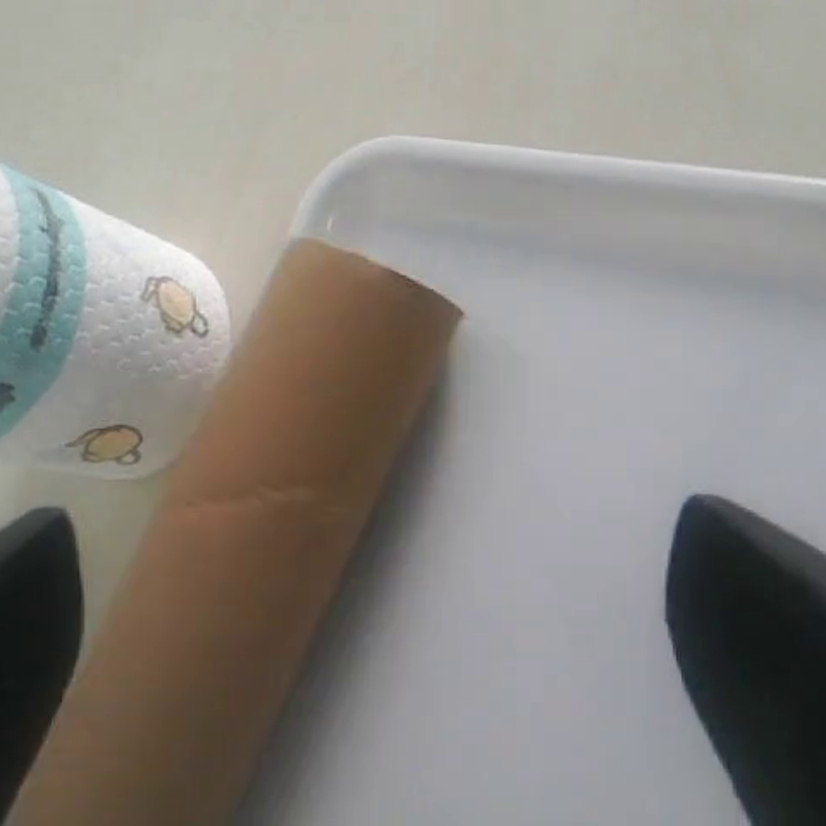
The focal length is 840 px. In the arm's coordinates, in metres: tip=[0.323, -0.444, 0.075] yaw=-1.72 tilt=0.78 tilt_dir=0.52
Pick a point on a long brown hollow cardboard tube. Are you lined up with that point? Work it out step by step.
Long brown hollow cardboard tube: at (162, 727)
Spot straight below the gripper: (591, 589)
Offset right in the image ≈ -0.090 m
Offset up in the image ≈ -0.032 m
Image right, in the arm's axes = (cos(yaw), sin(yaw)) = (cos(-1.72), sin(-1.72)) = (-0.149, -0.989)
Image up, in the arm's axes = (-sin(yaw), cos(yaw)) = (0.989, -0.149)
Move = offset right × image right + offset up × image up = -0.090 × (-0.149, -0.989) + (-0.032) × (0.989, -0.149) = (-0.018, 0.094) m
New position = tip + move = (0.323, -0.444) + (-0.018, 0.094) = (0.305, -0.350) m
Length of the move = √((-0.018)² + 0.094²) = 0.096 m
Lined up (within 0.02 m)? 0.096 ≥ 0.02, so no
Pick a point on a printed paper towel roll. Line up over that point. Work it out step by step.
Printed paper towel roll: at (9, 322)
Spot straight below the gripper: (591, 589)
Offset right in the image ≈ -0.118 m
Offset up in the image ≈ 0.062 m
Image right, in the arm's axes = (cos(yaw), sin(yaw)) = (cos(-1.72), sin(-1.72)) = (-0.149, -0.989)
Image up, in the arm's axes = (-sin(yaw), cos(yaw)) = (0.989, -0.149)
Move = offset right × image right + offset up × image up = -0.118 × (-0.149, -0.989) + 0.062 × (0.989, -0.149) = (0.079, 0.107) m
New position = tip + move = (0.323, -0.444) + (0.079, 0.107) = (0.402, -0.337) m
Length of the move = √(0.079² + 0.107²) = 0.133 m
Already lined up (within 0.02 m)? 0.133 ≥ 0.02, so no
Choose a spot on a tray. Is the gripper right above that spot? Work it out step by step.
Tray: at (682, 331)
Spot straight below the gripper: (591, 589)
Offset right in the image ≈ 0.025 m
Offset up in the image ≈ 0.058 m
Image right, in the arm's axes = (cos(yaw), sin(yaw)) = (cos(-1.72), sin(-1.72)) = (-0.149, -0.989)
Image up, in the arm's axes = (-sin(yaw), cos(yaw)) = (0.989, -0.149)
Move = offset right × image right + offset up × image up = 0.025 × (-0.149, -0.989) + 0.058 × (0.989, -0.149) = (0.054, -0.033) m
New position = tip + move = (0.323, -0.444) + (0.054, -0.033) = (0.377, -0.477) m
Length of the move = √(0.054² + (-0.033)²) = 0.063 m
Lined up (within 0.02 m)? 0.063 ≥ 0.02, so no
